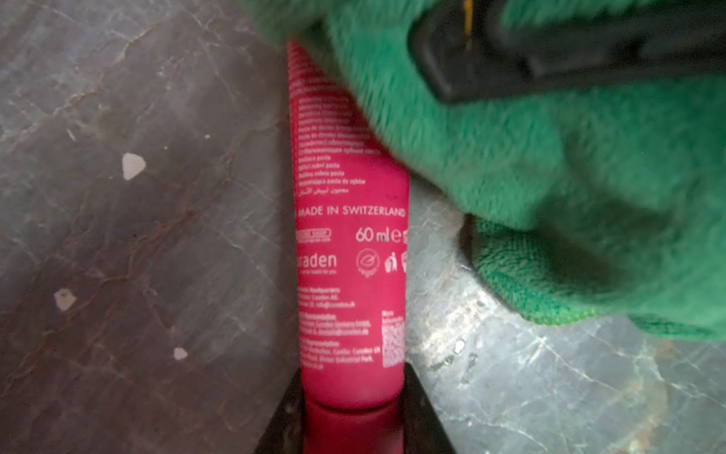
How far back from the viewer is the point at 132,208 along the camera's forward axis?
99mm

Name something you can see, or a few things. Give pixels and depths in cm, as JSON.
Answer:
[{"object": "grey table", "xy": [99, 229], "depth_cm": 9.8}, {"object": "toothpaste tube", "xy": [351, 250], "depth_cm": 7.6}, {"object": "green cloth", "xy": [568, 160], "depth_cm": 5.7}]

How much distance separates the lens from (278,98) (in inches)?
4.00

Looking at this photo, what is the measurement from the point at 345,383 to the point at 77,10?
15.1 centimetres

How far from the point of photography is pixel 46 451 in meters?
0.096

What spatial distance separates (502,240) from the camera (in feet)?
0.309

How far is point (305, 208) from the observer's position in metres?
0.080

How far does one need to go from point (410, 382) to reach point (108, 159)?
12.3cm

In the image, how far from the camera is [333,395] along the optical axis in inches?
2.88

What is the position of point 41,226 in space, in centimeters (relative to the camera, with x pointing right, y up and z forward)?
(-11.3, 0.0, 9.7)

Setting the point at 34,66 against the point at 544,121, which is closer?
the point at 544,121

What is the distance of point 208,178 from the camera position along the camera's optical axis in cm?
10.0

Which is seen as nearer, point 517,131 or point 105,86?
point 517,131

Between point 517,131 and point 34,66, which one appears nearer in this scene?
point 517,131

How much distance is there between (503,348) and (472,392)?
18 millimetres

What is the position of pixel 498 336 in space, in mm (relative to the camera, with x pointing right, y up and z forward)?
(47, -36, 104)

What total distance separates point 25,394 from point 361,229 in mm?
128

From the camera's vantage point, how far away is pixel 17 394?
0.096 m
